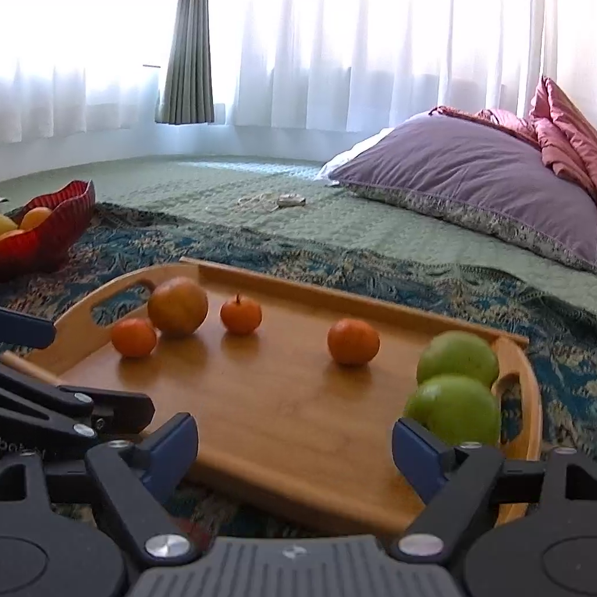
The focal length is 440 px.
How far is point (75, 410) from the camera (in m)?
0.14
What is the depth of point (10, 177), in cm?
110.3
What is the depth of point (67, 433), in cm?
12.2
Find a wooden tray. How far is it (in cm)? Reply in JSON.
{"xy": [293, 430], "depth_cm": 26.6}
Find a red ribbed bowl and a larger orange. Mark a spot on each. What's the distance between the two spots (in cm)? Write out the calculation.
Red ribbed bowl: pixel (41, 249), depth ≈ 44.7 cm
Larger orange: pixel (351, 338), depth ≈ 32.2 cm
Gap across the image ≈ 35.5 cm
Depth gap = 44.7 − 32.2 = 12.5 cm
Straight-line distance = √(gap across the image² + depth gap²) = √(35.5² + 12.5²) = 37.6 cm
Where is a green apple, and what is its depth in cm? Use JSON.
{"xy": [451, 407], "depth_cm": 21.8}
